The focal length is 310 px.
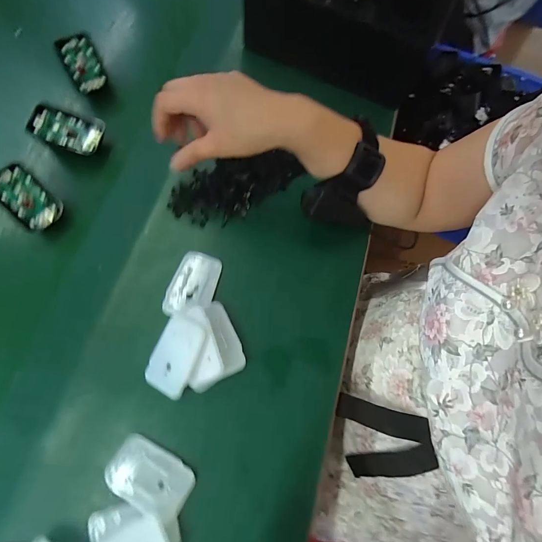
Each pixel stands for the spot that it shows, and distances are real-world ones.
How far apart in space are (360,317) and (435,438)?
0.182m

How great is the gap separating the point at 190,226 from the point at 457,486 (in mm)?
328

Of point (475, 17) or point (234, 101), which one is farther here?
point (475, 17)

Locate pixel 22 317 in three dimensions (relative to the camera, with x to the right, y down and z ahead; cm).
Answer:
(-51.2, 9.5, 65.0)

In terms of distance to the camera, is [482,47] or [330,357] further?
[482,47]

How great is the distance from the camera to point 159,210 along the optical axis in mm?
356

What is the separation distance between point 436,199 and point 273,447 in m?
0.285

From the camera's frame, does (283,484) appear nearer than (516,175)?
No

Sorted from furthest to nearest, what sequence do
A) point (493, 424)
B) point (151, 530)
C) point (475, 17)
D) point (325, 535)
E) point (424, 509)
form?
point (475, 17) → point (325, 535) → point (424, 509) → point (151, 530) → point (493, 424)

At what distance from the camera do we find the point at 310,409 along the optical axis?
0.304 meters

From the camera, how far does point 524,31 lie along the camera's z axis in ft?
3.238

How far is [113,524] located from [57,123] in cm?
39.7

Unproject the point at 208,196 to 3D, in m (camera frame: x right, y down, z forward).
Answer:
(-0.073, -0.086, 0.366)

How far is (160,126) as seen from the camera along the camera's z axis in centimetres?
30.0

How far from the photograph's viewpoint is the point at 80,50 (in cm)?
38.0

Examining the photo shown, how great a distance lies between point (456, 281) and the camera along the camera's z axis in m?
0.229

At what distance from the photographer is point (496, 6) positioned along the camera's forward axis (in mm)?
664

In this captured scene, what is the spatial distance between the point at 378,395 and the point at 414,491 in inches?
3.70

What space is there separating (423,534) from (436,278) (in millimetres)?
289

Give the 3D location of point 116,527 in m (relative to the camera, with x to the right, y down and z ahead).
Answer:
(-0.127, 0.211, 0.256)

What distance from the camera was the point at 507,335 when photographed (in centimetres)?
20.9

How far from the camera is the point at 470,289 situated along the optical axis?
0.731 feet

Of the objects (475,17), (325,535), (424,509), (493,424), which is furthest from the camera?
(475,17)
